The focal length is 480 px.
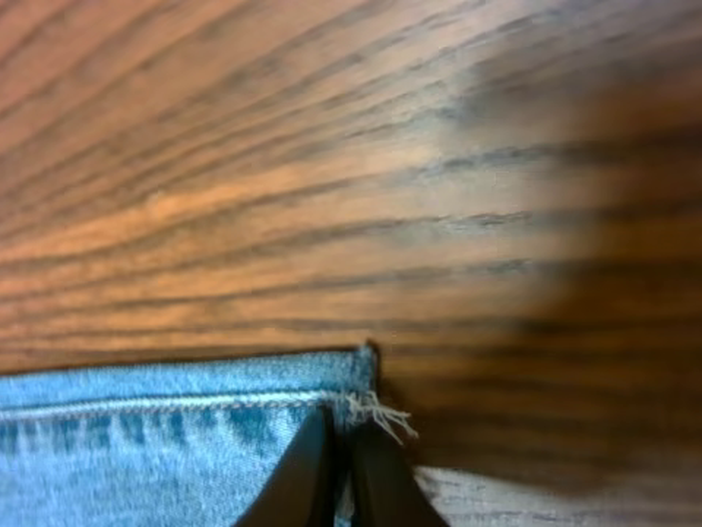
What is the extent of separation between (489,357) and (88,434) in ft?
0.331

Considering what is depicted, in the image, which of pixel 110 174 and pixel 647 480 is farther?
pixel 110 174

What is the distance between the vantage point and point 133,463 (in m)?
0.113

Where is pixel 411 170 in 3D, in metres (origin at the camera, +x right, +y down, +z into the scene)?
(0.010, -0.015, 0.078)

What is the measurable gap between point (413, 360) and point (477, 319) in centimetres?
1.5

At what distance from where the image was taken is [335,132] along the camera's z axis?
81 mm

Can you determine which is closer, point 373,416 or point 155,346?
point 373,416

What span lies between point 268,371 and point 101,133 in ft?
0.202

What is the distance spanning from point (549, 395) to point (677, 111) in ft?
0.153

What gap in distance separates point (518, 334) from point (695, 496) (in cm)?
3.7

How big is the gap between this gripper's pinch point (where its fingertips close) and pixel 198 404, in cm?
3.2

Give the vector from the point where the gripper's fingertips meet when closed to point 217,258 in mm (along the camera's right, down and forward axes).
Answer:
(-25, -36, 3)

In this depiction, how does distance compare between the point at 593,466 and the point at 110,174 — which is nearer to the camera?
the point at 593,466

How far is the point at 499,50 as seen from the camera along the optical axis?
0.224ft

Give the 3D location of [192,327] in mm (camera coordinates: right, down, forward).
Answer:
(-36, 14, 105)

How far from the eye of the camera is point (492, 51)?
0.069 m

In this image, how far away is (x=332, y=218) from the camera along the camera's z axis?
8.5 centimetres

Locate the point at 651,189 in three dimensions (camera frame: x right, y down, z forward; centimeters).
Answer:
(4.2, -1.0, 6.6)

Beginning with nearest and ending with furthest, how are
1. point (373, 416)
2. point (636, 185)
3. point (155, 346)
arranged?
point (636, 185), point (373, 416), point (155, 346)

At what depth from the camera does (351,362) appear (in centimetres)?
9.1

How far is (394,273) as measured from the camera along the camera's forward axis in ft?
0.276

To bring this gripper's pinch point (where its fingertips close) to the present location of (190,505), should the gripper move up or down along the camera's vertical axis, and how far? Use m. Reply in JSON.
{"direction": "down", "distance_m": 0.022}

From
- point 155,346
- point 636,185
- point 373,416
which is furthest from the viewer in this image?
point 155,346

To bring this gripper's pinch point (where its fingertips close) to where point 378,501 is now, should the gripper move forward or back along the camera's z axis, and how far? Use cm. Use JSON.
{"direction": "back", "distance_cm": 3.6}

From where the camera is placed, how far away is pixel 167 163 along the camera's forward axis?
9.5 centimetres

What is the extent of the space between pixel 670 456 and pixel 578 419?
0.046 feet

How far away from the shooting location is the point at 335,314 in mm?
91
